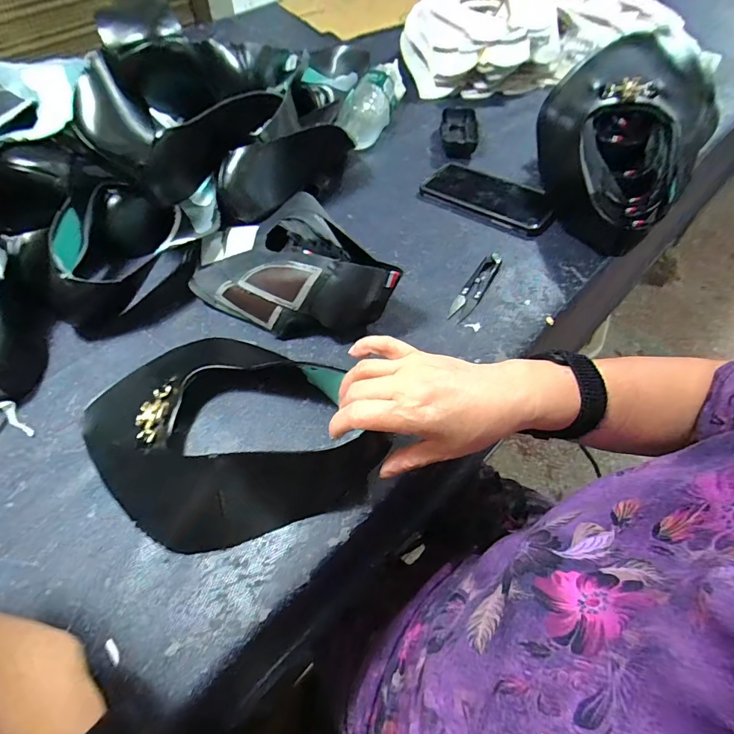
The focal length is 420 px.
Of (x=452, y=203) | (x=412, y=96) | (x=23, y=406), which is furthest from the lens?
(x=412, y=96)

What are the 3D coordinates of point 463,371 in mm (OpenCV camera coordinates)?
(62, 3, 271)

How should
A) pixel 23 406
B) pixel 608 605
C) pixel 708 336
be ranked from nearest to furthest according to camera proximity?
pixel 608 605, pixel 23 406, pixel 708 336

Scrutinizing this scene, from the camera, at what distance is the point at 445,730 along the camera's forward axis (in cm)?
18.4

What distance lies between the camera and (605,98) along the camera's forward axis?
472mm

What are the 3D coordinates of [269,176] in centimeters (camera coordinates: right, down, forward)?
(-11.0, -21.4, 47.3)

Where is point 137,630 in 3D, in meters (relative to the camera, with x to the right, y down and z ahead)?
(-0.149, 0.171, 0.273)

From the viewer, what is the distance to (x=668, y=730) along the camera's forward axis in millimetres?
134

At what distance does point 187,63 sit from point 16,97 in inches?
9.27

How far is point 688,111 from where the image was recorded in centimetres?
46.1

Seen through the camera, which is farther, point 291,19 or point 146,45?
point 291,19

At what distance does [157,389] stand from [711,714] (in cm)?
36.9

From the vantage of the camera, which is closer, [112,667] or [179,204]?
[112,667]

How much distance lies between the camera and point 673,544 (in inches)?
8.16

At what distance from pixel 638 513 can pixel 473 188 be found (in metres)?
0.441

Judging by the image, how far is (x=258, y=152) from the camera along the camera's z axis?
1.472ft

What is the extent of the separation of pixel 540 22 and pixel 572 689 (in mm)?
1059

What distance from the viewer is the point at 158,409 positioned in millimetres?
346

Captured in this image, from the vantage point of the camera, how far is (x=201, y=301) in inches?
17.50

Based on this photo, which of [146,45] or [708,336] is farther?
[708,336]

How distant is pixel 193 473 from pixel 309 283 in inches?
7.21

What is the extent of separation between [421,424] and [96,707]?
0.695ft

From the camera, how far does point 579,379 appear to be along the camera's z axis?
280 mm
